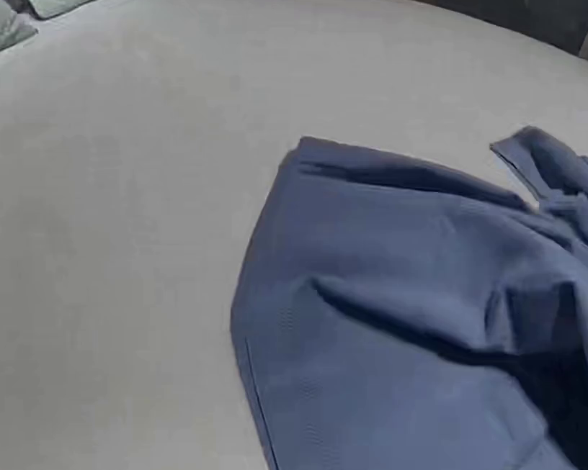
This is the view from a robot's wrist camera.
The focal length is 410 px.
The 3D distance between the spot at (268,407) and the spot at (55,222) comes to 167 mm.
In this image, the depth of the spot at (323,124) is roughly 330 mm.
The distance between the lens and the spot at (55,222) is 219 mm.
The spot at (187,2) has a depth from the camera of 727 mm.
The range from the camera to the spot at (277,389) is 152 mm.
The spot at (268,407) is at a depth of 146 mm.
